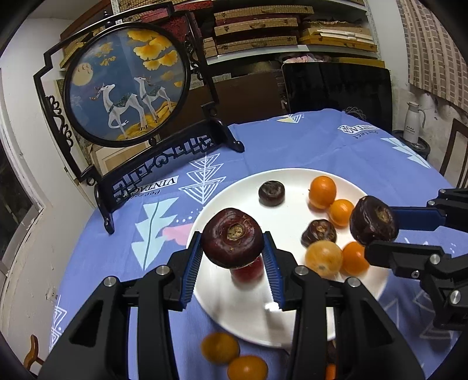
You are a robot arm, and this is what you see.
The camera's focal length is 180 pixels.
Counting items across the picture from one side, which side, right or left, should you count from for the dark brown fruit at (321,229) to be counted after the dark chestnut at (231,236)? Left.
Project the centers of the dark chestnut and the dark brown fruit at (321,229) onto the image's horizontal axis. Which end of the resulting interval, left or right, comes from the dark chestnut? Left.
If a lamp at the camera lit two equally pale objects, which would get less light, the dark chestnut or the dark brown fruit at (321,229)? The dark brown fruit.
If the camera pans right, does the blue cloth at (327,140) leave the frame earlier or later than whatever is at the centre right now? Later.
